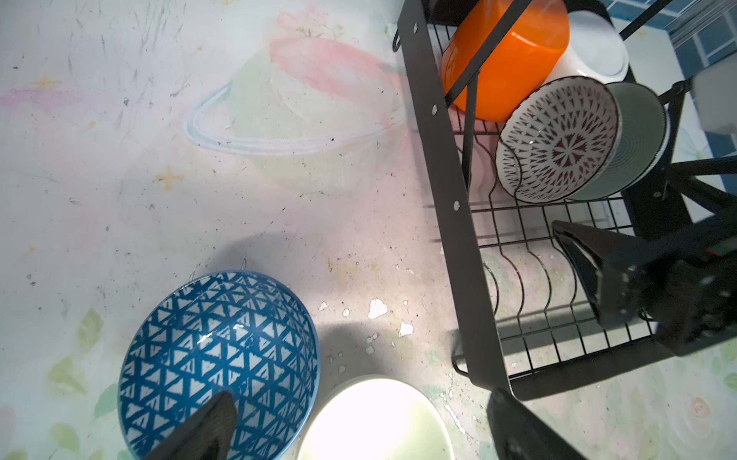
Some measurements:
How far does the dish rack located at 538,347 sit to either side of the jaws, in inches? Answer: right: 8
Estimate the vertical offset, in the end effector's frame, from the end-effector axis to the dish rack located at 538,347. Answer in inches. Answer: down: 5
